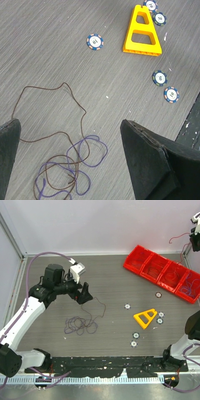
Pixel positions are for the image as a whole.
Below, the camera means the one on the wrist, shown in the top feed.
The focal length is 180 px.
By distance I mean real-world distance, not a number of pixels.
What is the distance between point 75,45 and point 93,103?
140mm

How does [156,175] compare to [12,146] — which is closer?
[156,175]

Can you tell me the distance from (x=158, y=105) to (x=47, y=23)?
321 mm

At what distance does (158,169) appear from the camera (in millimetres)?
91

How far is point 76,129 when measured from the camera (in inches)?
14.74

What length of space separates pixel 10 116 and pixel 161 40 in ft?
1.344

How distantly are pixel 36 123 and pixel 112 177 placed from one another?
0.194m

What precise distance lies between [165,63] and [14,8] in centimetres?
38.1

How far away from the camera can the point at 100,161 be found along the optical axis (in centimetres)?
37.8

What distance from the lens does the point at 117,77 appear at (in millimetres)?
427

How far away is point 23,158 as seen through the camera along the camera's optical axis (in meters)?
0.330

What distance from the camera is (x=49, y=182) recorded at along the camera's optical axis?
1.107 feet

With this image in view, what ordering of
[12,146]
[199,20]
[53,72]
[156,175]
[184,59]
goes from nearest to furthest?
[156,175] → [12,146] → [53,72] → [184,59] → [199,20]

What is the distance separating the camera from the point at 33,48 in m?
0.375

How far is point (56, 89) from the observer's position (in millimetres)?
375

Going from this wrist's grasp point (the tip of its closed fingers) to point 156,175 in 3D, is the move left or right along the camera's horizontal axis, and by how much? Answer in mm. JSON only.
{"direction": "right", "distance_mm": 50}

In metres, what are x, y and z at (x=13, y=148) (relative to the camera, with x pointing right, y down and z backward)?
(-0.062, 0.034, -0.121)

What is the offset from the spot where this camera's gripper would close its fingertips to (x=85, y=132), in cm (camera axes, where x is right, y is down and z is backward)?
(-0.8, 5.0, -23.2)

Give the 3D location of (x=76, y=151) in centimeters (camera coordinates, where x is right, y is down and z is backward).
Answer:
(-4.8, 10.5, -36.5)

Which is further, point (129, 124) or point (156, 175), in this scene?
point (129, 124)

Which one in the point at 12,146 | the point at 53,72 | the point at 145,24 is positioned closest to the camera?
the point at 12,146

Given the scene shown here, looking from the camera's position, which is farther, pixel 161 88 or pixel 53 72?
pixel 161 88

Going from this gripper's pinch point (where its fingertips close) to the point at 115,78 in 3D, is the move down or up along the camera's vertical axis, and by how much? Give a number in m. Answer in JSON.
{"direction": "up", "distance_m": 0.069}

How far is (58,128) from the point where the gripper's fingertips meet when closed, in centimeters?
22.7

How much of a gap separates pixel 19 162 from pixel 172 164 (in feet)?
1.057

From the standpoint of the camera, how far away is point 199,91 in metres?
0.496

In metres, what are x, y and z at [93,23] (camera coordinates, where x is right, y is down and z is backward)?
(-0.016, -0.182, -0.433)
